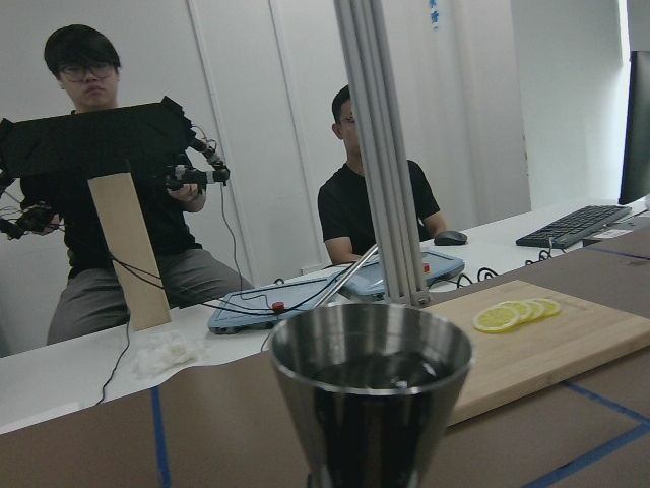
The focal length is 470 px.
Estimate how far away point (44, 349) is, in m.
1.186
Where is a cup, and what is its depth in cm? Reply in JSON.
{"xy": [371, 375], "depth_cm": 14.4}
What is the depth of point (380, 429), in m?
0.109
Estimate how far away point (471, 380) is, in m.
0.488
